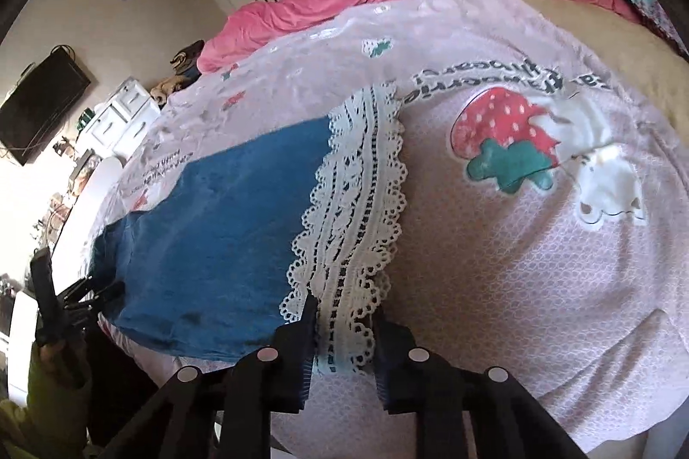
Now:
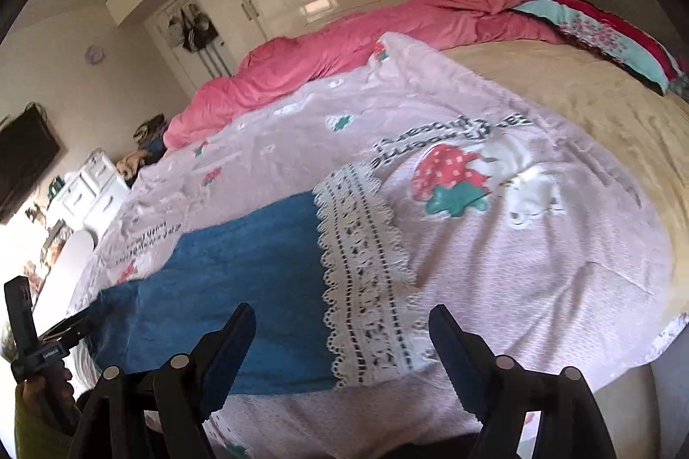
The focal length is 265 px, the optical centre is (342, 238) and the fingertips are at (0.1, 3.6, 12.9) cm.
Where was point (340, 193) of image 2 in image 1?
[357, 118]
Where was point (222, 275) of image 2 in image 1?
[214, 209]
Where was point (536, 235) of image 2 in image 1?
[608, 245]
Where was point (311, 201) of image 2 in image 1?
[326, 127]
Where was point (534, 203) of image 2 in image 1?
[611, 197]
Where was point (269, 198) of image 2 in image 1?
[283, 124]
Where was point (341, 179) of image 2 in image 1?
[359, 102]
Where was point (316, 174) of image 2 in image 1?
[339, 100]
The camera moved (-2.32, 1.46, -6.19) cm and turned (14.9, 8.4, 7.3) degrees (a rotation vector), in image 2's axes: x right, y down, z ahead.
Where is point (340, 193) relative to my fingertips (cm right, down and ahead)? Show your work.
Same point in image 1: (357, 118)
Lens distortion: small
Without the rotation = (357, 118) rotated by (-14.9, -8.4, -7.3) degrees = (308, 195)
Disparity in x = 308 − 340 = -32 px
Pixels from centre = 308 − 342 = -34 px
Depth = (focal length × move right − pixels from centre × move ahead) ÷ disparity = (265 × (-2.32) − (-34) × (-6.19)) ÷ (-32) = (-614.8 − 210.46) ÷ (-32) = -825.26 ÷ (-32) = 25.8 cm
Right of the camera = (x − centre x) × depth ÷ focal length = (340 − 342) × 25.8 ÷ 265 = -0.2 cm
Down from the camera = (y − centre y) × depth ÷ focal length = (193 − 238) × 25.8 ÷ 265 = -4.4 cm
Offset = (right, down, depth) − fingertips = (-0.2, -4.4, 25.8) − (0.1, 3.6, 12.9) = (-0.3, -8.0, 12.9) cm
Between the fingers? no
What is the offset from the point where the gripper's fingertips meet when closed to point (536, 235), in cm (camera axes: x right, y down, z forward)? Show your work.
Same point in image 1: (608, 245)
Lens distortion: too large to triangulate
Depth ≈ 16.6 cm
Right of the camera ≈ 15.1 cm
Down from the camera ≈ -0.3 cm
Offset = (right, down, depth) − fingertips = (15.1, -0.3, 16.6) − (0.1, 3.6, 12.9) = (15.0, -3.9, 3.7) cm
Between the fingers? no
